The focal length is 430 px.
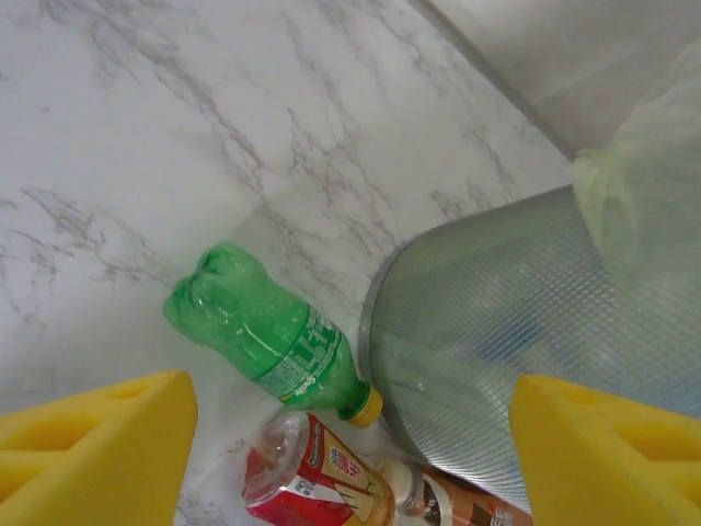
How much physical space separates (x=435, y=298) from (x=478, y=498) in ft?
0.58

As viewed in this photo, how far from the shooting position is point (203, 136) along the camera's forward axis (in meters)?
0.30

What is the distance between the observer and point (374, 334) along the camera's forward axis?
332 millimetres

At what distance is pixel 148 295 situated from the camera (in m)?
0.27

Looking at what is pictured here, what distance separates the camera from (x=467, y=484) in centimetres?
34.1

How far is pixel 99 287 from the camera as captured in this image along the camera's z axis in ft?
0.84

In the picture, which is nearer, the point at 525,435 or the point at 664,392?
the point at 525,435

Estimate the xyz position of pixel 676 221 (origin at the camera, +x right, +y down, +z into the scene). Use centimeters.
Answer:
(11.9, -1.4, 15.4)

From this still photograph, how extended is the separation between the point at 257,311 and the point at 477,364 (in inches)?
5.04

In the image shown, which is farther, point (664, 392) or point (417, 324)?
point (417, 324)

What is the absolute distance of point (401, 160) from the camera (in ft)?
1.29

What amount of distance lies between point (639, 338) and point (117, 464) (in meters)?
0.17

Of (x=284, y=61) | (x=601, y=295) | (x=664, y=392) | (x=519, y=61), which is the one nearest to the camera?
(x=664, y=392)

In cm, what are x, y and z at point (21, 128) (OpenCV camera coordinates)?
(-19.0, -7.7, 24.5)

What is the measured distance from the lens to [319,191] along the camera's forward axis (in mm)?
345

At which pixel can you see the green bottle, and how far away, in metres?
(268, 334), 0.251 metres

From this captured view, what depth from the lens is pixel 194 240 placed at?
0.29 meters

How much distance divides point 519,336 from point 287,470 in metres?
0.15
